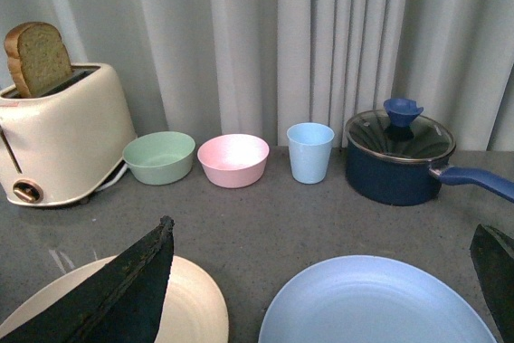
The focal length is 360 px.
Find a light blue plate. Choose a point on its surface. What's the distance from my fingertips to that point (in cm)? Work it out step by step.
Where the fingertips would meet: pixel (318, 234), depth ~ 10.0 cm
Light blue plate: pixel (380, 317), depth ~ 37.9 cm
Ahead = object depth - fingertip depth = 37.9 - 10.0 = 27.9 cm
Right of the fingertips ~ 8.8 cm
Down from the fingertips ~ 15.0 cm
Straight-line distance = sqrt(ahead**2 + right**2 + down**2) = sqrt(27.9**2 + 8.8**2 + 15.0**2) = 32.9 cm
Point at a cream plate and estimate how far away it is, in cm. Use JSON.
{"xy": [195, 317], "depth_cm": 36.5}
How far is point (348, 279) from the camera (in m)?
0.412
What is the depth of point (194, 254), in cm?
45.8
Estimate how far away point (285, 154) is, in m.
0.667
